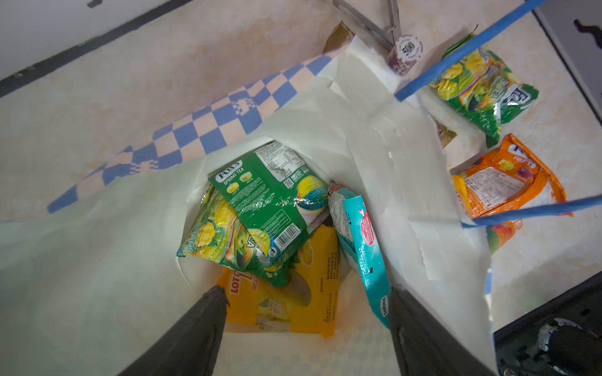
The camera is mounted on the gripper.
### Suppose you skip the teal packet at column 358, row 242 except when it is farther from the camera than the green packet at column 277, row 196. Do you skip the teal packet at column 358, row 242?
yes

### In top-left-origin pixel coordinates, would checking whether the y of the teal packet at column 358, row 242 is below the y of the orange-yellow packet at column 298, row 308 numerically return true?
yes

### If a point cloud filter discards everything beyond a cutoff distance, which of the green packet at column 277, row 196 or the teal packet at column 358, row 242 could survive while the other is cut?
the teal packet

